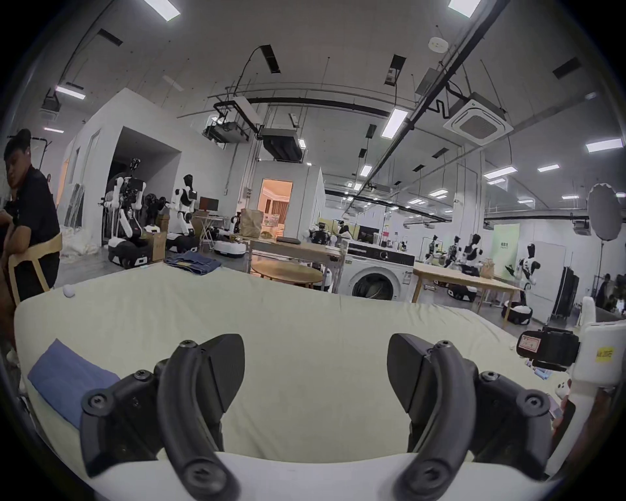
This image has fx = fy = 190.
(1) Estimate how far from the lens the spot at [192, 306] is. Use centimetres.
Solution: roughly 50.6 cm
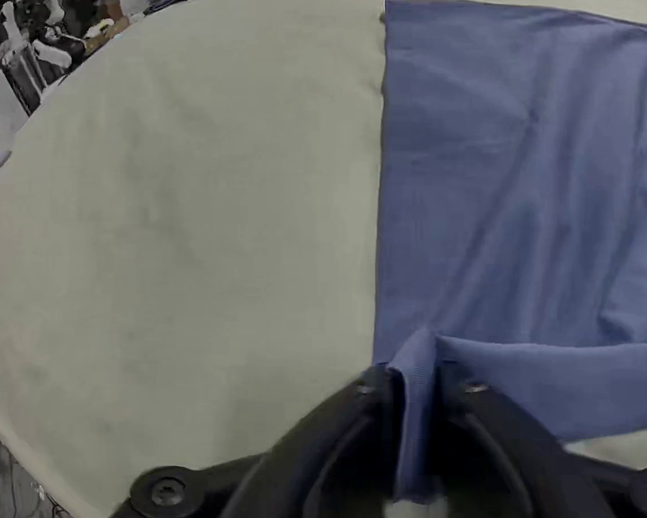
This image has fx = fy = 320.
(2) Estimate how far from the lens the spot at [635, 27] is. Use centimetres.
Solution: roughly 18.7 cm
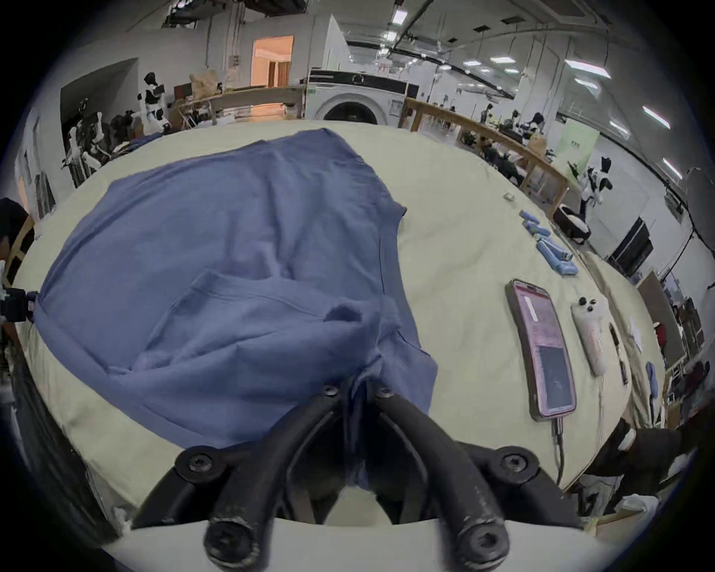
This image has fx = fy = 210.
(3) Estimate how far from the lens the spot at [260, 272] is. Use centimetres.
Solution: roughly 17.1 cm
